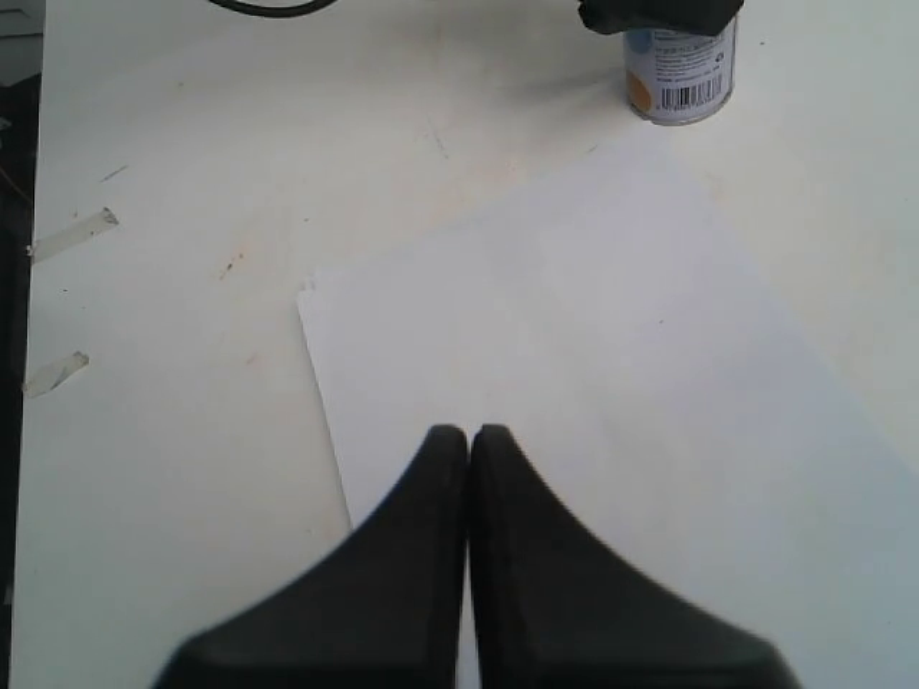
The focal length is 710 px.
**Is the can located at the right of the gripper, in this picture?**
Yep.

**Does the end effector need a leftward or rightward shift to align with the paper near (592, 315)?**
right

